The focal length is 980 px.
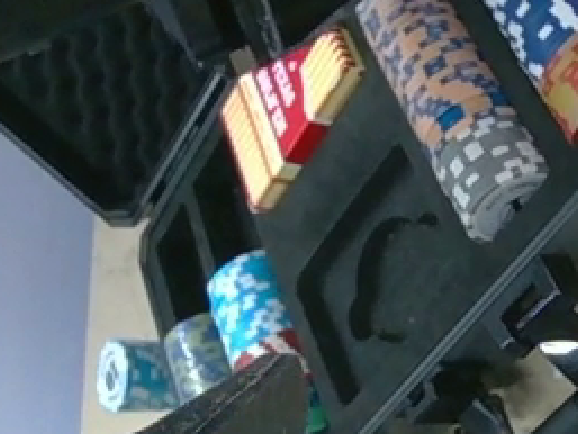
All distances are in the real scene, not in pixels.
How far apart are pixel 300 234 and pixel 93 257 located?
371 millimetres

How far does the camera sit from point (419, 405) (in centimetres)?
36.6

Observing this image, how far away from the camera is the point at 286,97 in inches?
17.81

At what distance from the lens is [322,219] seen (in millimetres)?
432

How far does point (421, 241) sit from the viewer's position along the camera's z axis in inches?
15.89

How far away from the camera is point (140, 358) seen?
555mm

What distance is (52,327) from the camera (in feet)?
2.694

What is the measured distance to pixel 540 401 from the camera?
0.375 m

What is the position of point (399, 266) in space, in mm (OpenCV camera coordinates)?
(47, 21, 417)

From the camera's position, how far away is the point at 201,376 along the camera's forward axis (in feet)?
1.594

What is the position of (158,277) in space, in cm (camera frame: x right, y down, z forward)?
(-6.7, 3.4, 56.7)

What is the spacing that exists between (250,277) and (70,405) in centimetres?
40.9

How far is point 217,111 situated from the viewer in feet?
1.727

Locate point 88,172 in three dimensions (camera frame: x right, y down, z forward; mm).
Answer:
(-109, -25, 608)
